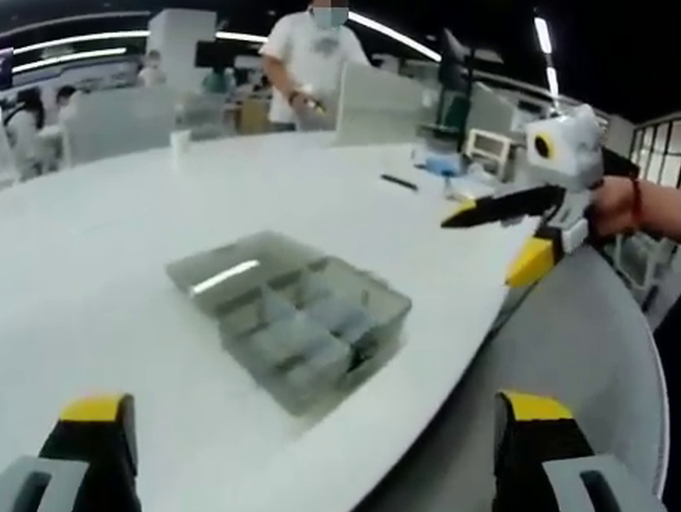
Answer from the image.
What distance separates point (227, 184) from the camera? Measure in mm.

691 millimeters

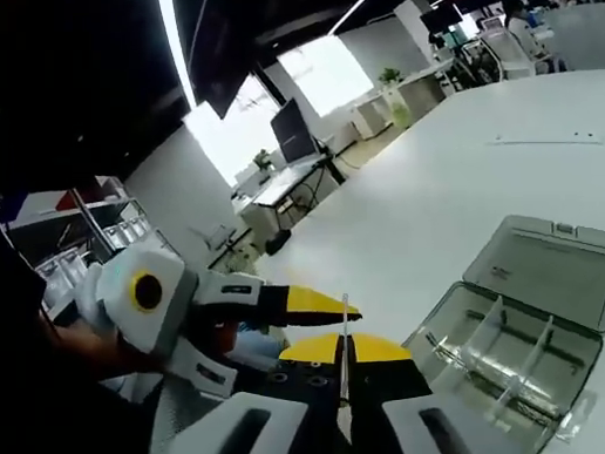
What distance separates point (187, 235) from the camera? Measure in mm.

4401 millimeters

